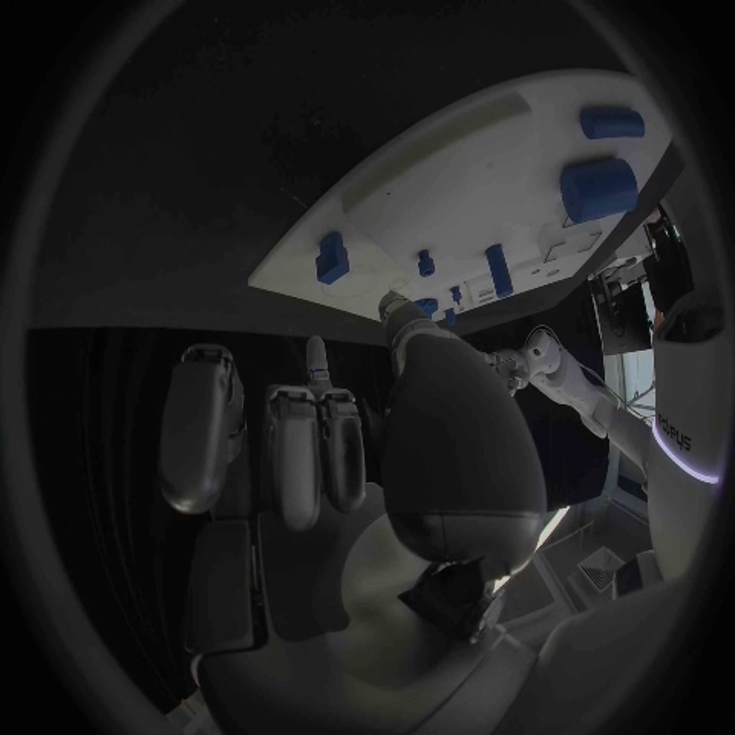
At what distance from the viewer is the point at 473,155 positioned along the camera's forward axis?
74 mm

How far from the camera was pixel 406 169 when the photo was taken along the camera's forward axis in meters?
0.082

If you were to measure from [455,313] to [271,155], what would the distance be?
0.409 meters

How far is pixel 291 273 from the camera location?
0.554 ft

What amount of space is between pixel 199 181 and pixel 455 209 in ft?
0.490

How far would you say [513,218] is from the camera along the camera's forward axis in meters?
0.119

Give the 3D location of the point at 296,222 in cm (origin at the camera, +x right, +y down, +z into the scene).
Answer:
(-4.4, -7.8, 12.4)

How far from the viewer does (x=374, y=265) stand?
0.190 m

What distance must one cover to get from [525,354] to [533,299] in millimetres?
115

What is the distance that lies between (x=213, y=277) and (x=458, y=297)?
0.964 ft

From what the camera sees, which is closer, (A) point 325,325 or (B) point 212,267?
(B) point 212,267

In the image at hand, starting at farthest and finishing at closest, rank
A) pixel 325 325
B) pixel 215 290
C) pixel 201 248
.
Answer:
1. pixel 325 325
2. pixel 215 290
3. pixel 201 248

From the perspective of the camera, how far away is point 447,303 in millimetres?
336

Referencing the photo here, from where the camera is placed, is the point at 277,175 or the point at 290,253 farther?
the point at 290,253

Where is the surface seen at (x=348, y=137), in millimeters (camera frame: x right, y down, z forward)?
(-6, -92, 79)

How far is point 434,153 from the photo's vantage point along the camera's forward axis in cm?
7.5

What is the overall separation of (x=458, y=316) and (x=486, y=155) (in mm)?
411

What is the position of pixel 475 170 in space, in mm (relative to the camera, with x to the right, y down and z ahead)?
(61, -84, 82)

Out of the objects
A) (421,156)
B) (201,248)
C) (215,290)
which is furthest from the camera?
(215,290)

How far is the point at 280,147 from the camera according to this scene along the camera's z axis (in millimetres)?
76

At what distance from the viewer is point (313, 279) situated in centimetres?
18.8

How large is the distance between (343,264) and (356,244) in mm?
32

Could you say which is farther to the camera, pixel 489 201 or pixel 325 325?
pixel 325 325
